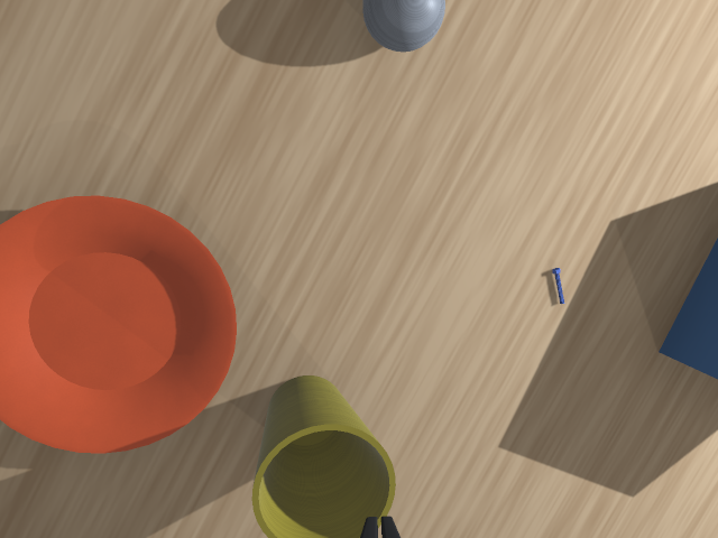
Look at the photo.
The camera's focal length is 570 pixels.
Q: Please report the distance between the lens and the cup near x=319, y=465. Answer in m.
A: 0.327 meters
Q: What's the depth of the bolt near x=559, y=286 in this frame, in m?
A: 0.361 meters
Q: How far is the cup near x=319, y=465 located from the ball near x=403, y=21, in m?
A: 0.245 meters
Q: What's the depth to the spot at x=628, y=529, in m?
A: 0.410 meters
